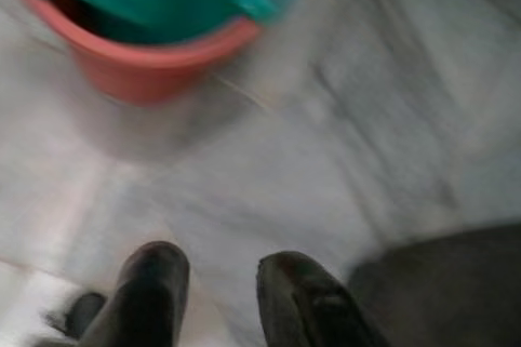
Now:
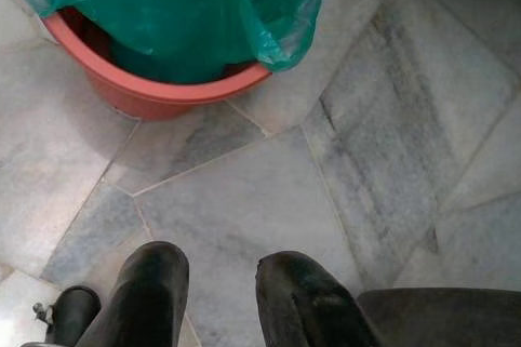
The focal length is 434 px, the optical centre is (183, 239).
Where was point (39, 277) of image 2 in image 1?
[59, 274]
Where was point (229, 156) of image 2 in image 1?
[231, 133]
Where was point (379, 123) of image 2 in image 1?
[378, 84]
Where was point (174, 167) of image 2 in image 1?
[179, 152]
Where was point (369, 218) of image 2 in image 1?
[379, 180]
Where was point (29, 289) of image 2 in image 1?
[50, 287]
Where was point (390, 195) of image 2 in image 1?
[398, 154]
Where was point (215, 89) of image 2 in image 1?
[208, 52]
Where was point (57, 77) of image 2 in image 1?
[54, 77]
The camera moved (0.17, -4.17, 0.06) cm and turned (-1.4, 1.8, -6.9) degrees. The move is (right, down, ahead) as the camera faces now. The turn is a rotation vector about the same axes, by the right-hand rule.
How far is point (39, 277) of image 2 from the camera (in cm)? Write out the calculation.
Same point in image 1: (59, 274)
Lens distortion: small
Without the rotation = (59, 274) rotated by (1.4, -1.8, 6.9) degrees = (42, 248)
Shift in y = 248 - 277 = -29 px
Pixels from centre = 248 - 239 = 9 px
Depth = (focal length * move down - pixels from centre * move ahead) / shift = (434 * (-4.17) - 9 * 0.06) / (-29) = (-1809.78 - 0.54) / (-29) = -1810.32 / (-29) = 62.4 cm
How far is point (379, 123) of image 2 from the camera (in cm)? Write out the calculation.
Same point in image 1: (378, 84)
Lens distortion: small
Without the rotation = (378, 84) rotated by (1.4, -1.8, 6.9) degrees = (381, 98)
Shift in y = 98 - 123 = -25 px
Pixels from centre = 98 - 239 = -141 px
Depth = (focal length * move down - pixels from centre * move ahead) / shift = (434 * (-4.17) - (-141) * 0.06) / (-25) = (-1809.78 - (-8.46)) / (-25) = -1801.32 / (-25) = 72.1 cm
